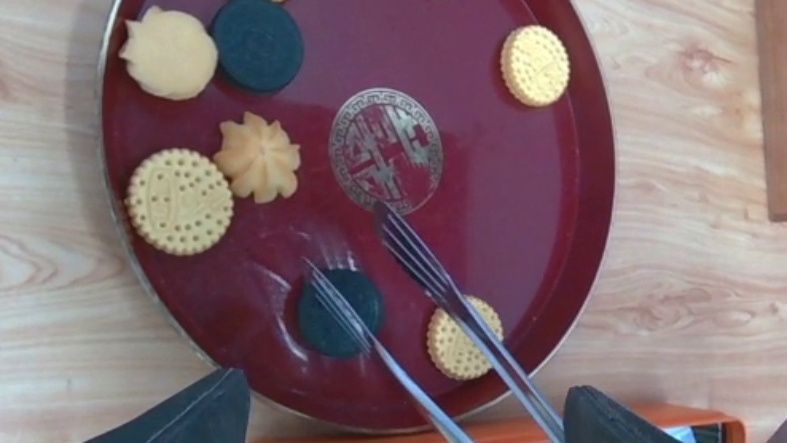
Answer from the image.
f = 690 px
**Question:** Which vertical line of a 3x3 composition grid lies farther from the golden cookie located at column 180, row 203: left or right?
**Answer:** right

**Question:** In a right-to-left scan of the image, is the golden cookie met after or before the midpoint?
**Answer:** after

